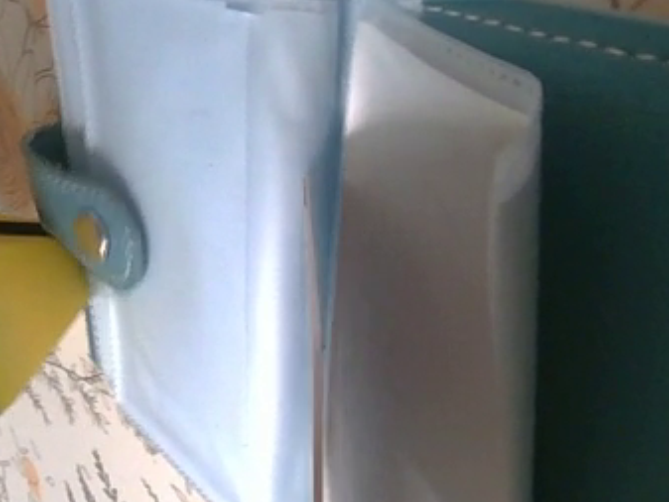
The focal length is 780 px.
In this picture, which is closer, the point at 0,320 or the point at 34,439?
the point at 0,320

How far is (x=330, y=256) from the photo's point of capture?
109 mm

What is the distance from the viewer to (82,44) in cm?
14.1

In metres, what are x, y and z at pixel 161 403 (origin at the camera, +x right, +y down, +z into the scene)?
(-0.035, 0.031, 0.155)

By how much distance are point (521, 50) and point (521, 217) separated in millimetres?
18

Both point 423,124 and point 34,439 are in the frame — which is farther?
point 34,439

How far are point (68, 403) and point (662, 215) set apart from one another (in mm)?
194

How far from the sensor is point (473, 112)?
0.085 meters

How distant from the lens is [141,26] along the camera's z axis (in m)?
0.123

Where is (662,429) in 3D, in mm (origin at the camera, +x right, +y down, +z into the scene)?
(36, 20, 84)

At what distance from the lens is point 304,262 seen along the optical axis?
11.1cm

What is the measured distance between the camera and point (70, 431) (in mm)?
234

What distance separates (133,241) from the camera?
140mm

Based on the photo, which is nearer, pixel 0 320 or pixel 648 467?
pixel 648 467

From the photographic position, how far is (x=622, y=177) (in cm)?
8.1

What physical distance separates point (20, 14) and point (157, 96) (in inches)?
3.12

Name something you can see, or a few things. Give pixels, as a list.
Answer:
- credit card (318,457)
